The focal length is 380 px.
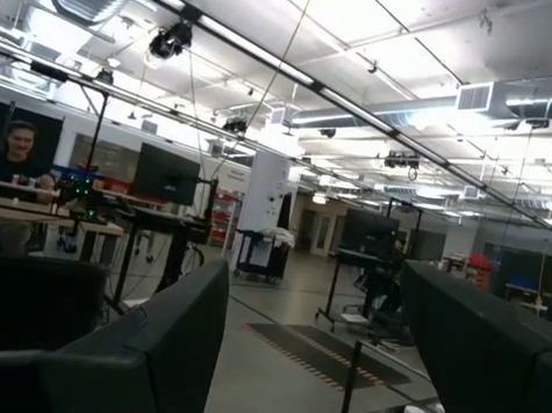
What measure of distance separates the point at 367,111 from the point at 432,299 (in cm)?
433.5

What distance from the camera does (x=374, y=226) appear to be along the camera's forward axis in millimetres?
4128

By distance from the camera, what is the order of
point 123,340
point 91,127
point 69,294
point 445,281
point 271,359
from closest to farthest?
point 123,340, point 445,281, point 69,294, point 271,359, point 91,127

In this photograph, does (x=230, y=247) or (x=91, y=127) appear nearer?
(x=91, y=127)

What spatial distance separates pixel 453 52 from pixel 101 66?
3780mm

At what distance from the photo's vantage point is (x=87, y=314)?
2292 mm

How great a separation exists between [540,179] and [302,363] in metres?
4.040

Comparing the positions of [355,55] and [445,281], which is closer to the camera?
[445,281]

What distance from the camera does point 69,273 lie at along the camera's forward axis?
7.318ft

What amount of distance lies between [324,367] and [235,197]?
8.717 ft

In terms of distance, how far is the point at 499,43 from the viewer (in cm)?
310.6

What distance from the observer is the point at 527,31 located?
291.2 centimetres

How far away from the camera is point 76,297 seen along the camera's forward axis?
7.377 feet

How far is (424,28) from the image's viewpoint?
313.3 cm

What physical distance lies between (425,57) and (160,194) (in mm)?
2688

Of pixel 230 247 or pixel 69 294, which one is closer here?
pixel 69 294

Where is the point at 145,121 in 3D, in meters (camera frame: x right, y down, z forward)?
(-1.470, -0.965, 4.280)

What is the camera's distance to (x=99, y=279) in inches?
91.49

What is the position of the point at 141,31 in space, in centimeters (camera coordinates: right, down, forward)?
(-135.1, -175.4, 379.1)

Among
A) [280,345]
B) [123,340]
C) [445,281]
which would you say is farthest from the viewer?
[280,345]

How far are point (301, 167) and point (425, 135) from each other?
1.676 meters

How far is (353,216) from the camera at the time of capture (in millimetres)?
4177

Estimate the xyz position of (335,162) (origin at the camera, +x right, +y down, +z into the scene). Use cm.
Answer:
(80.8, -59.2, 513.0)
